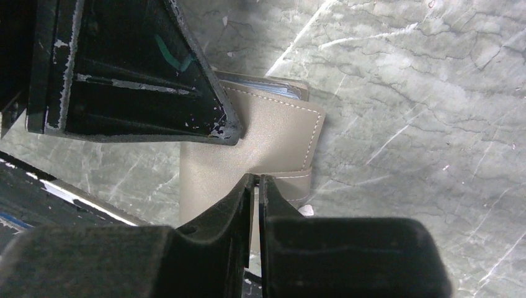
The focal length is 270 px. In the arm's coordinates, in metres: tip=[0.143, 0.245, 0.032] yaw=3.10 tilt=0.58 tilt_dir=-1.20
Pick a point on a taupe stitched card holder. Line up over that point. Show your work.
Taupe stitched card holder: pixel (281, 119)
Spot straight below the gripper: (261, 174)
Error right in the picture ≈ 0.011 m
Error up in the picture ≈ 0.032 m
Picture right, in the arm's axes = (cos(yaw), sin(yaw)) = (cos(3.10), sin(3.10)) = (-0.999, 0.042)
Picture up, in the arm's axes = (-sin(yaw), cos(yaw)) = (-0.042, -0.999)
Move = error right × picture right + error up × picture up = 0.011 × (-0.999, 0.042) + 0.032 × (-0.042, -0.999) = (-0.012, -0.032) m
New position = tip + move = (0.143, 0.245) + (-0.012, -0.032) = (0.131, 0.213) m
Length of the move = √((-0.012)² + (-0.032)²) = 0.034 m
Already lined up (within 0.02 m)? 0.034 ≥ 0.02, so no
